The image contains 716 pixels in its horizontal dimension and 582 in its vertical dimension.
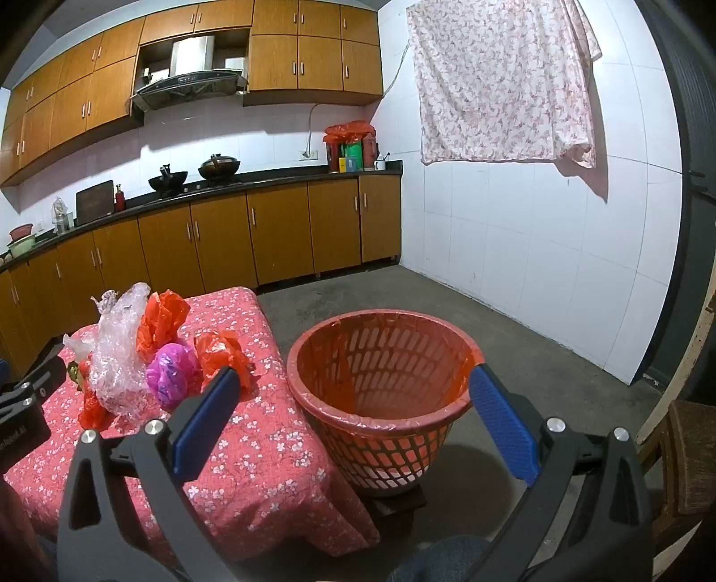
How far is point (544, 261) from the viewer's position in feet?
3.620

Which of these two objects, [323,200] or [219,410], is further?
[323,200]

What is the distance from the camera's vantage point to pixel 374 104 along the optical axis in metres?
2.009

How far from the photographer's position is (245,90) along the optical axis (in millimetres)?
1512

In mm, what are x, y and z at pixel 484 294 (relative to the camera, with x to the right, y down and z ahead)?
(766, 12, 1527)

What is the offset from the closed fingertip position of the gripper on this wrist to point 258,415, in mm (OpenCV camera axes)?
(-112, 102, 146)

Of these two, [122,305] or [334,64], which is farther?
[334,64]

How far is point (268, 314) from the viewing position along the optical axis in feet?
5.174

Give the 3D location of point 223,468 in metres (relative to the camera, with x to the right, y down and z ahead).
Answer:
(-0.129, 0.170, 0.204)

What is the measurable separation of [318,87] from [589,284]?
2125 mm

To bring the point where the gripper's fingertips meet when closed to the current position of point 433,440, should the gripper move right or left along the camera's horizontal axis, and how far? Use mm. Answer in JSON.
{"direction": "right", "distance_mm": 97}

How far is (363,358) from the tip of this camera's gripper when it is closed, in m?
0.399

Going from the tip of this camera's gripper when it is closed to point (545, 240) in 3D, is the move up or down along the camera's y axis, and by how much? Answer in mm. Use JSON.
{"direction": "up", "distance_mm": 287}

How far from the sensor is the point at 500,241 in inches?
52.42

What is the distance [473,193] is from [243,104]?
6.126 ft

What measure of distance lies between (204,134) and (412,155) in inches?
64.76

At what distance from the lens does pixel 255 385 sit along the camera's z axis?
32.2cm

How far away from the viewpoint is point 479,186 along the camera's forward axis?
135.9 centimetres

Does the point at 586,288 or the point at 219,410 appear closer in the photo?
the point at 219,410

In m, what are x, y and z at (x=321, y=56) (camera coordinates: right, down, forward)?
(-0.273, -1.822, 1.529)

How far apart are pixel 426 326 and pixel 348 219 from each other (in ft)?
5.184

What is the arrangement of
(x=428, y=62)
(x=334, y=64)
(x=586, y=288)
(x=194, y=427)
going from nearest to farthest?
(x=194, y=427)
(x=586, y=288)
(x=428, y=62)
(x=334, y=64)

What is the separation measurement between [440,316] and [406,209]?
0.949m

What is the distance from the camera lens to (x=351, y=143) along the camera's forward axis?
6.671 ft

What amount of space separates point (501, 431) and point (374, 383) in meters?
0.480

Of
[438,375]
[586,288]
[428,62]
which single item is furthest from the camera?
[428,62]

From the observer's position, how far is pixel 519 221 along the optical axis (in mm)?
1188
